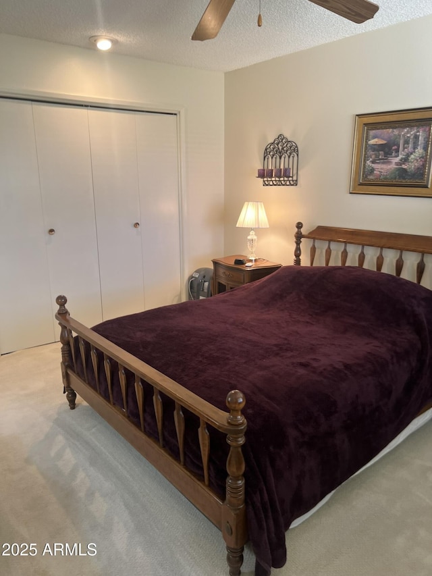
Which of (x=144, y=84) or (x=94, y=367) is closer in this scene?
(x=94, y=367)

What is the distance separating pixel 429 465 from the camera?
2.16 metres

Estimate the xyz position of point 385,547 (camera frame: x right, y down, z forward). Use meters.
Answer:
(0.68, 1.04, 1.69)

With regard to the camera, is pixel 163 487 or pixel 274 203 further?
pixel 274 203

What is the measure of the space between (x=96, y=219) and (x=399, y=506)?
3.10 metres

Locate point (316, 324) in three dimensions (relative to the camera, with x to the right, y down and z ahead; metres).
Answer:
(0.61, 0.22, 2.58)

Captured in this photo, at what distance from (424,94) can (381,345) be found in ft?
5.50

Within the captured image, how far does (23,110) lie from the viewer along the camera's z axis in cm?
326

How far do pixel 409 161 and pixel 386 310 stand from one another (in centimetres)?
107

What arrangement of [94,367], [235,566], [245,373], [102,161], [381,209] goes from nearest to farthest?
[235,566] < [245,373] < [94,367] < [381,209] < [102,161]

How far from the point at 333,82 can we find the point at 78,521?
327cm

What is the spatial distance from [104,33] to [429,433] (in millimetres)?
3380

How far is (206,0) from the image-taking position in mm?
2424

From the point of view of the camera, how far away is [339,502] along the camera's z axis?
1.93 m

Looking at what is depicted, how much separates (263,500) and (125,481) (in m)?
0.87

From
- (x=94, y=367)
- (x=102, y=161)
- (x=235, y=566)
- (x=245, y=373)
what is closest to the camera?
(x=235, y=566)

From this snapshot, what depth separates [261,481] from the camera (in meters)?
1.48

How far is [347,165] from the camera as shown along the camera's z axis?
10.5ft

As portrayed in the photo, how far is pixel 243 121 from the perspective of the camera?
159 inches

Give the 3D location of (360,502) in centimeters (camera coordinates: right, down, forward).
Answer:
(66, 97, 192)

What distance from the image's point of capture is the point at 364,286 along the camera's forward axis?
263 centimetres

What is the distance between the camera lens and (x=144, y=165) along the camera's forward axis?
394 centimetres

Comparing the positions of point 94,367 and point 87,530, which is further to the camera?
point 94,367
